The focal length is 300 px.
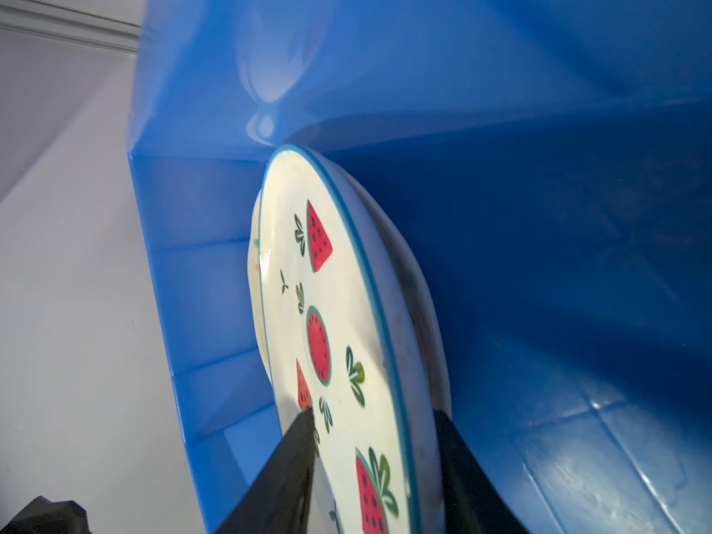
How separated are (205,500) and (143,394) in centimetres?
48.1

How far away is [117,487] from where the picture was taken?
1.990 ft

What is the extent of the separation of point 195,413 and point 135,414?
1.522ft

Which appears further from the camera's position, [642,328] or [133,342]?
[133,342]

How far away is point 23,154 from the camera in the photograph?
46.0cm

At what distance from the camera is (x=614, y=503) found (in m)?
0.094

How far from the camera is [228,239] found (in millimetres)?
254

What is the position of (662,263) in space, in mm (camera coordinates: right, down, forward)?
(79, -1, 74)

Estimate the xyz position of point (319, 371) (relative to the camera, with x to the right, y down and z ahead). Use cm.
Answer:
(-1.4, 3.8, 12.0)

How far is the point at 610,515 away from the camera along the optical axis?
0.312 ft

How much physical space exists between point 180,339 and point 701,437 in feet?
0.950

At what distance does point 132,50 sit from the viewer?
1.630ft

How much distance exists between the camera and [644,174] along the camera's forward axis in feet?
0.230

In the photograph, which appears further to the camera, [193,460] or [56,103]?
[56,103]

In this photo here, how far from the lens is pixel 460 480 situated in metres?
0.066

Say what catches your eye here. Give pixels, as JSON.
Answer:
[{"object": "watermelon plate", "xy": [335, 323]}]

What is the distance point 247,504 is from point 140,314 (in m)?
0.630

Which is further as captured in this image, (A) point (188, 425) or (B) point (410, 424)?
(A) point (188, 425)
